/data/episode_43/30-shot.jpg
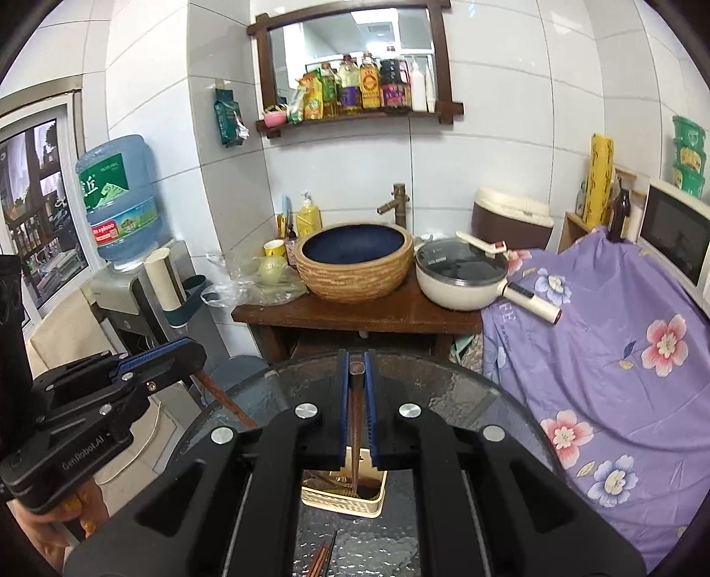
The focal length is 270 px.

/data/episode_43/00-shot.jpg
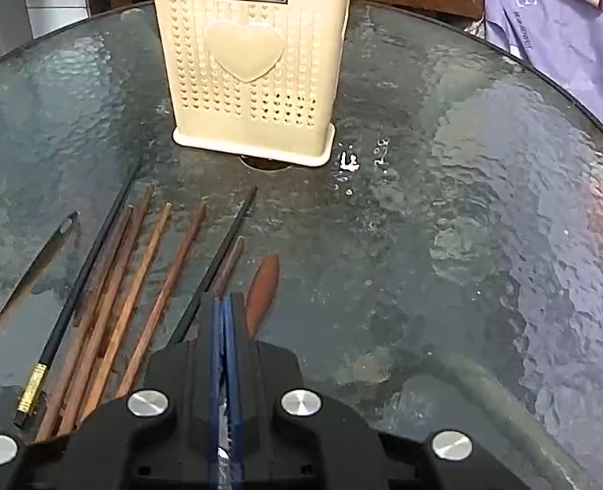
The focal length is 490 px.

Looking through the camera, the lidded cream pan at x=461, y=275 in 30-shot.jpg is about 70 cm away.
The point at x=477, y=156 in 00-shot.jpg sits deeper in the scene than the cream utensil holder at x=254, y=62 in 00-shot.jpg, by 10 cm.
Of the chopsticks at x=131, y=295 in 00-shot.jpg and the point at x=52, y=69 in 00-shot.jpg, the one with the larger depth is the point at x=52, y=69 in 00-shot.jpg.
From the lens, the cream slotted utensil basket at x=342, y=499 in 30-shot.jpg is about 26 cm away.
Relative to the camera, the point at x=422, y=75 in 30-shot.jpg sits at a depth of 70 cm.
